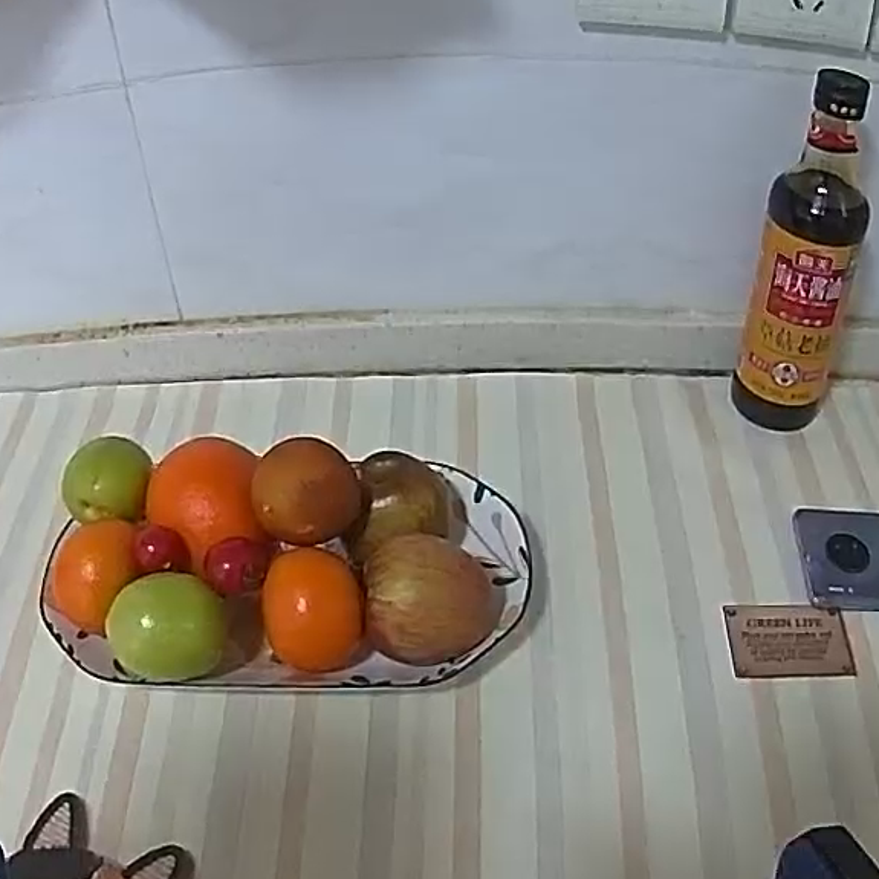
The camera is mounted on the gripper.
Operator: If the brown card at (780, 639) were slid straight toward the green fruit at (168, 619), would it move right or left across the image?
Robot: left
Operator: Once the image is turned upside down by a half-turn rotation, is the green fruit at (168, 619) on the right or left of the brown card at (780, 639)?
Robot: right
